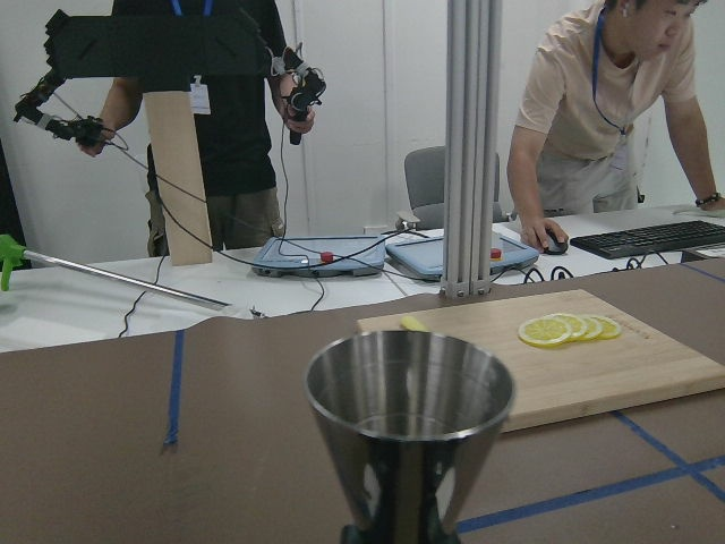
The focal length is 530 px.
Q1. What distance is the point at (566,252) from the camera at?
Options: 0.69 metres | 1.27 metres | 0.38 metres | 0.20 metres
A1. 1.27 metres

Q2. From the camera, how far is the point at (175,133)?
Options: 0.46 metres | 1.16 metres | 0.73 metres
A2. 1.16 metres

Q3. Please tell me whether the point at (360,469) or the point at (9,493) is farther from the camera.
Options: the point at (360,469) | the point at (9,493)
A3. the point at (9,493)

Q4. How far apart are the point at (175,133) and the point at (9,493) in real space, point to point?
Options: 1.73 metres | 0.90 metres
A4. 0.90 metres

Q5. The point at (360,469) and the point at (566,252): distance?
Options: 2.95 metres | 1.89 metres | 1.21 metres
A5. 1.21 metres

Q6. Which of the two, the point at (610,143) or the point at (94,269), is further from the camera?
Options: the point at (94,269) | the point at (610,143)
A6. the point at (610,143)

Q7. Give the depth of the point at (627,94) relative to the camera.
Options: 2.96 metres | 1.40 metres | 6.25 metres | 0.66 metres
A7. 1.40 metres

Q8. Any idea how far the point at (610,143) is from the point at (94,269)?
Options: 1.39 metres | 2.93 metres
A8. 1.39 metres

